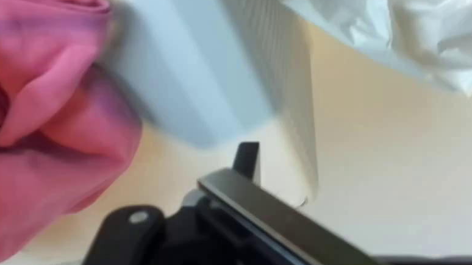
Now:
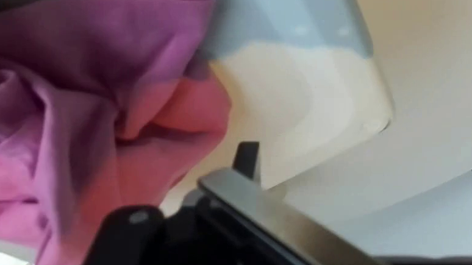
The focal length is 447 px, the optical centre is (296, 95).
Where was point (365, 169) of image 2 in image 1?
hidden
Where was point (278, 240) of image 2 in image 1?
on the gripper
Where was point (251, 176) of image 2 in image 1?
on the gripper
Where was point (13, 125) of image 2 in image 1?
out of view
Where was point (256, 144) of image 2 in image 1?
on the gripper
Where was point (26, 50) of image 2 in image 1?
out of view
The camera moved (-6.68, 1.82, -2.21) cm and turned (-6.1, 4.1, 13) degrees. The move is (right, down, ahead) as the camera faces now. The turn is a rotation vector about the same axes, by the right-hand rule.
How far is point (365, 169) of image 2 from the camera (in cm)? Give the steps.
Same point in image 1: hidden, so can't triangulate
Depth: about 59.5 cm
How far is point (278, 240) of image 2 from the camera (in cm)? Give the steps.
Same point in image 1: it moves with the camera, so can't triangulate
Depth: about 8.8 cm
